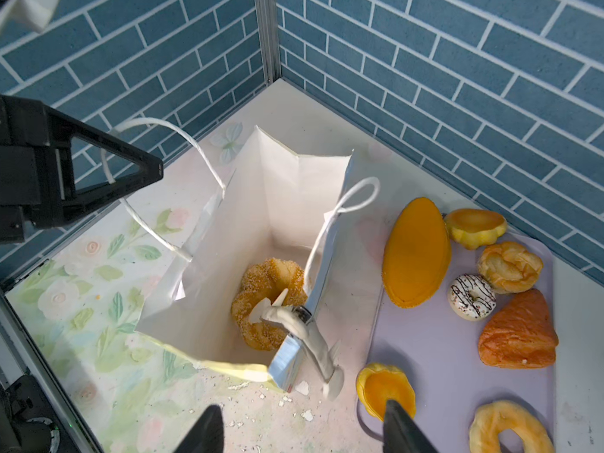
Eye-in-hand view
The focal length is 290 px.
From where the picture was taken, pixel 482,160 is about 53.8 centimeters away.
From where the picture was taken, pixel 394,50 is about 53.5 centimeters away.
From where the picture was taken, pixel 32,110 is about 14.3 centimeters away.
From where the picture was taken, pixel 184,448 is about 7.1 centimeters away.
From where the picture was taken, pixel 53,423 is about 39.4 centimeters away.
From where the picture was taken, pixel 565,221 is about 50.1 centimeters away.
